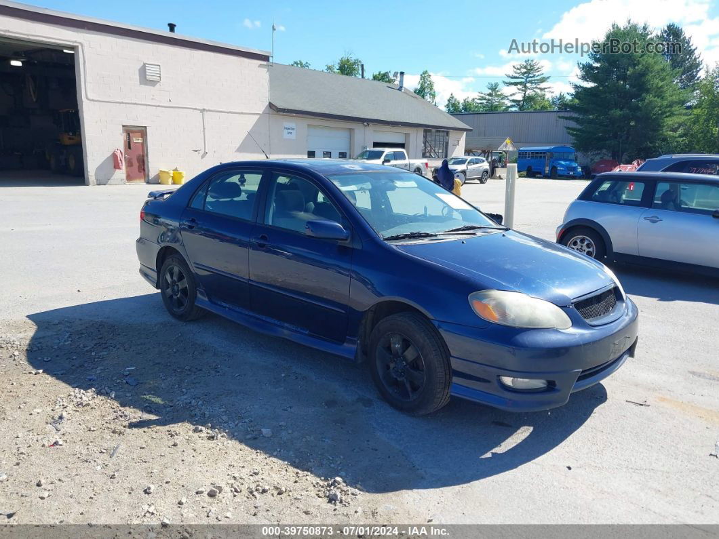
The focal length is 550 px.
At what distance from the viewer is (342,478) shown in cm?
315

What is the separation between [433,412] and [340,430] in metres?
0.65

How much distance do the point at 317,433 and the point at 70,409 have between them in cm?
178

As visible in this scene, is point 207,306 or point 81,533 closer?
point 81,533

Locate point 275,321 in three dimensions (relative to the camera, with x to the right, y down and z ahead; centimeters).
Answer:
(-71, 44, 462)

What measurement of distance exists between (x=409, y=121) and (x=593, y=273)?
3451cm

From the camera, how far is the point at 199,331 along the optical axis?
5422mm

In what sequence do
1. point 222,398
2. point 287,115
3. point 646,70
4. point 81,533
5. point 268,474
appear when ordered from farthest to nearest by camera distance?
point 646,70, point 287,115, point 222,398, point 268,474, point 81,533

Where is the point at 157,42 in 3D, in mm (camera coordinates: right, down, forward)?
(-8967, -10095, 24452)

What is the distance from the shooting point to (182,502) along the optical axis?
2.90 metres

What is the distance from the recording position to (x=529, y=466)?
332 cm

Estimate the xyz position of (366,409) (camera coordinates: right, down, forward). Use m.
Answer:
(0.05, 1.01, 3.97)

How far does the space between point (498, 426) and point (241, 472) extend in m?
1.75

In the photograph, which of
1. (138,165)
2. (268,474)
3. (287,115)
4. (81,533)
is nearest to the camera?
(81,533)

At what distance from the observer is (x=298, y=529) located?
273cm

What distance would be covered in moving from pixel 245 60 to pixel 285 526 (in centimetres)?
2824

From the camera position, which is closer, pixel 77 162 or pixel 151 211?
pixel 151 211

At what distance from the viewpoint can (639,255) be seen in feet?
26.7

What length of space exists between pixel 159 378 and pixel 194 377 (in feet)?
0.87

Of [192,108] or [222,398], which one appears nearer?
[222,398]

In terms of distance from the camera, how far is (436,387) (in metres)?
3.61

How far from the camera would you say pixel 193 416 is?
3.79 metres

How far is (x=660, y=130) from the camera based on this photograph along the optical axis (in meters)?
47.3
